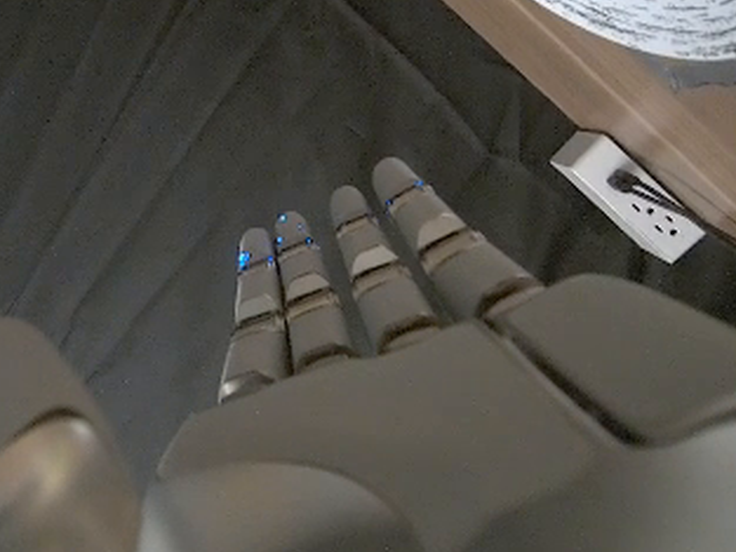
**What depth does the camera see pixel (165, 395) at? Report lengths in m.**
~0.78 m

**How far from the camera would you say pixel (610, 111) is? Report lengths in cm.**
~54 cm

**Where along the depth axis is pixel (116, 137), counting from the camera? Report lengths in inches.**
~26 in

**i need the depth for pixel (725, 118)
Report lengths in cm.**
~39 cm

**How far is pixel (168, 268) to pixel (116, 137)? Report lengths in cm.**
~19 cm

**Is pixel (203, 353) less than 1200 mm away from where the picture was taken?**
Yep

